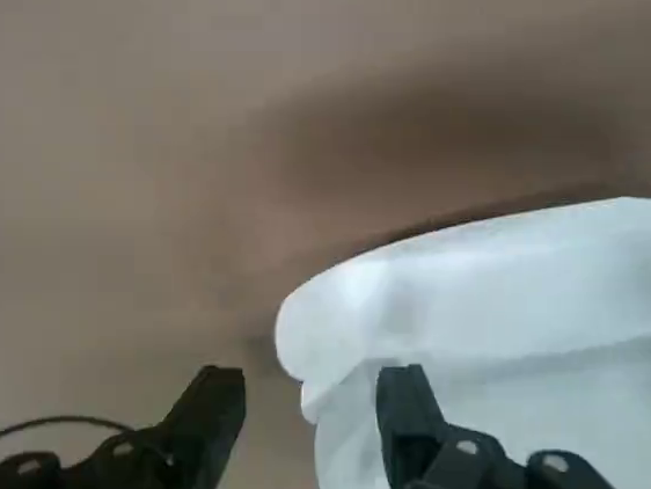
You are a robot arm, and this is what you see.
The box seen at (535,294) — depth? Give it in cm. 15.3
The spot at pixel (645,389) — depth? Give it in cm. 16.2
The spot at pixel (350,431) — depth? Give it in cm. 15.5
The spot at pixel (396,444) — depth? Give it in cm. 10.5
The spot at pixel (608,207) — depth? Give it in cm. 13.3
The spot at pixel (250,27) — depth? Give it in cm. 13.0
If I'm looking through this camera, how far away is the spot at pixel (143,257)? Give it in cm. 17.1
Could you estimate how far the spot at pixel (586,115) is from the camera? Give it in cm. 12.7
